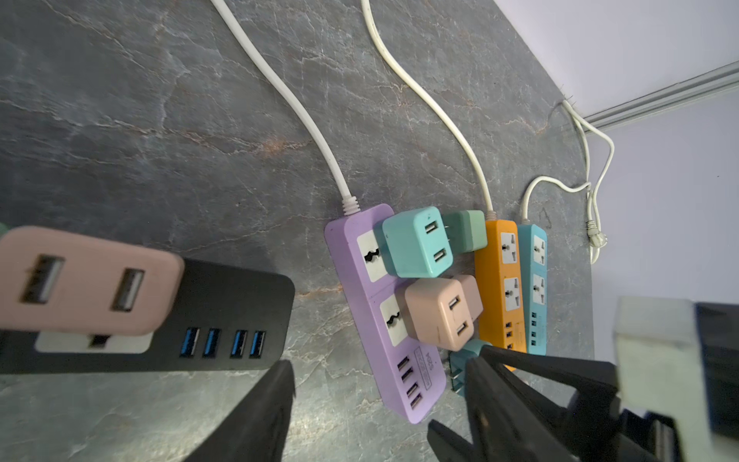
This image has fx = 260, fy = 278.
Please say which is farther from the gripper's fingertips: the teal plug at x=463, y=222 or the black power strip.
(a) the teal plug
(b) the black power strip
a
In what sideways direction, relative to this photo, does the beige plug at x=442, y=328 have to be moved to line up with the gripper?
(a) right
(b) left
b
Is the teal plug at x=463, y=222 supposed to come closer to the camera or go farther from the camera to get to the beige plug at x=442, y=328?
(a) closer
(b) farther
a
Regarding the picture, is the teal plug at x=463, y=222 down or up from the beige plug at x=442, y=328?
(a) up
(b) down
a
